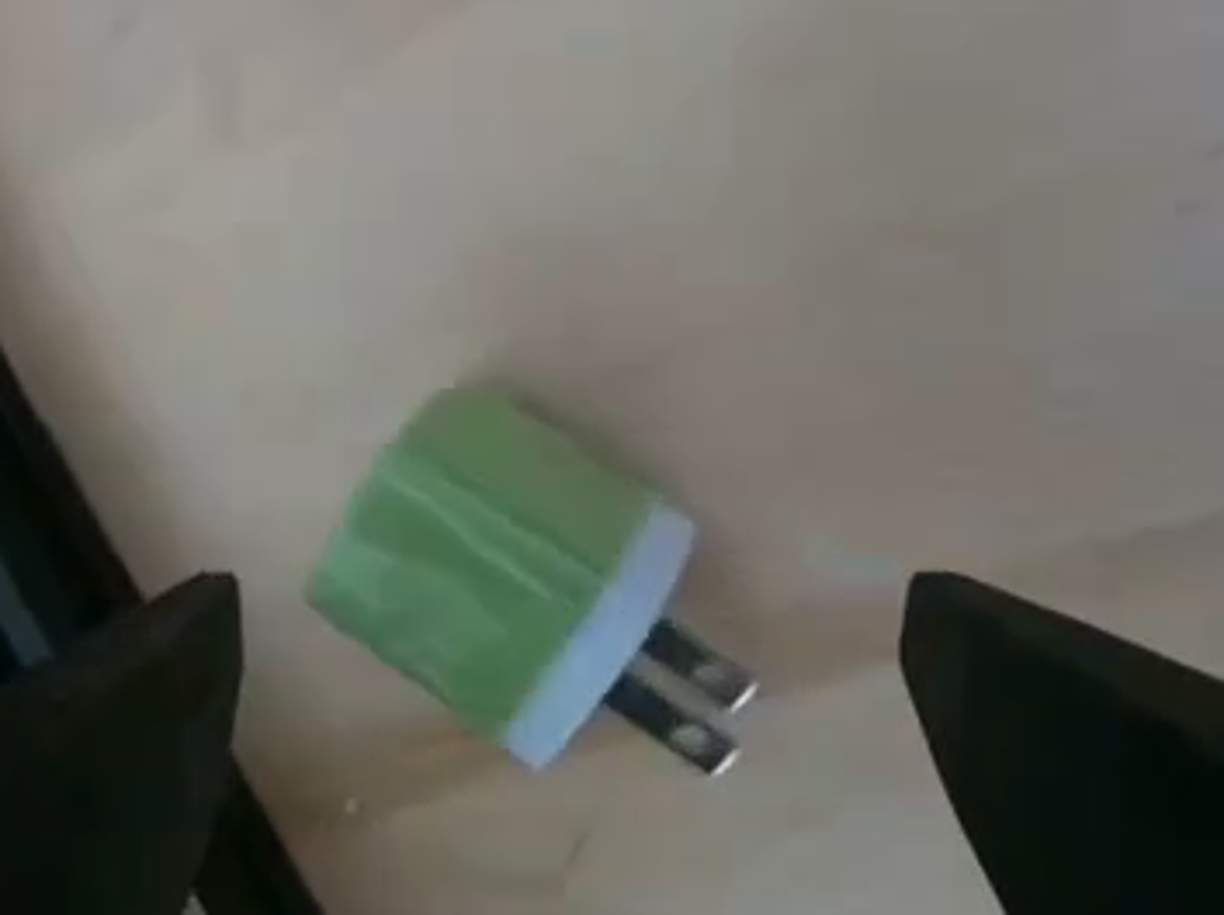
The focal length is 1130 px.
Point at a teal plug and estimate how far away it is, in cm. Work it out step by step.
Location: (504, 559)
Edges: (473, 727), (642, 481)
Apparent size = √((642 − 473)² + (727 − 481)²) = 298 px
Actual size ≈ 3.0 cm
Depth = focal length × actual size / apparent size = 1130 × 3.0 / 298 = 11.4 cm
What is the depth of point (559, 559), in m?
0.107
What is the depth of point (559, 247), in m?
0.122
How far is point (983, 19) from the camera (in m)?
0.104
